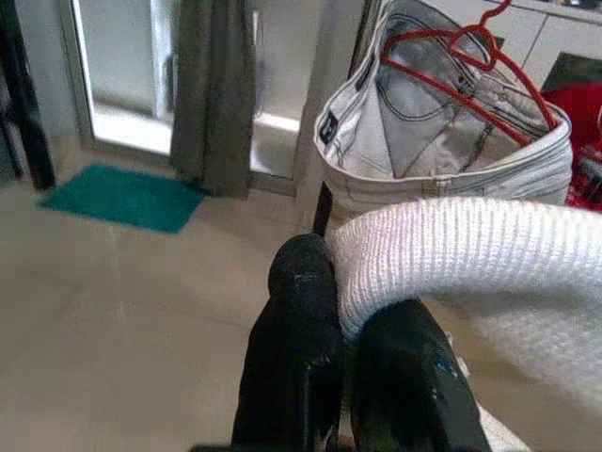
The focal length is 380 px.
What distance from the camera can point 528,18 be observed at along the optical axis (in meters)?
0.817

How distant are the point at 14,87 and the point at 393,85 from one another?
119.6 cm

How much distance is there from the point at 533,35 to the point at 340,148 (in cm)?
68.0

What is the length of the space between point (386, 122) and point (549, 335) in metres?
0.536

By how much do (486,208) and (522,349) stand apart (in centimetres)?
3.1

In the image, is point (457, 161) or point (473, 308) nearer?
point (473, 308)

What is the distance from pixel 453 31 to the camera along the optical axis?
47.5 centimetres

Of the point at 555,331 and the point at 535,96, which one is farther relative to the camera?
the point at 535,96

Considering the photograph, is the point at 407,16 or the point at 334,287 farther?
the point at 407,16

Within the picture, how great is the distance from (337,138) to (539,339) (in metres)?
0.392

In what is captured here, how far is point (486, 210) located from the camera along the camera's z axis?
2.39 inches

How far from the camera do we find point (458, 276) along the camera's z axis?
0.060 m

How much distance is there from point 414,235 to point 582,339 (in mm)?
36

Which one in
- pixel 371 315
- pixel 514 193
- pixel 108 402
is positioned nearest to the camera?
pixel 371 315

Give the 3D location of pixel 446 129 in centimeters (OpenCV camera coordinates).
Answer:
(19.2, -13.2, 51.4)

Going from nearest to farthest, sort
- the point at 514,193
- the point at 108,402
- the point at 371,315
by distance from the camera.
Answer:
the point at 371,315, the point at 514,193, the point at 108,402

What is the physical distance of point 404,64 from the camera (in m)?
0.540

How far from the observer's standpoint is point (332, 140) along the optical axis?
43.6 centimetres

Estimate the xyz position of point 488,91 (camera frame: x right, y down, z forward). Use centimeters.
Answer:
(22.0, -16.1, 45.3)

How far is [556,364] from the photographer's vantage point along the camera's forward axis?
71mm

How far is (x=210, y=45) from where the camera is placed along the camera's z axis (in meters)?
1.111

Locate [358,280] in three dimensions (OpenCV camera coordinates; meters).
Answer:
(0.009, 0.009, 0.062)

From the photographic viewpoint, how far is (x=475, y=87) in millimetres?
466
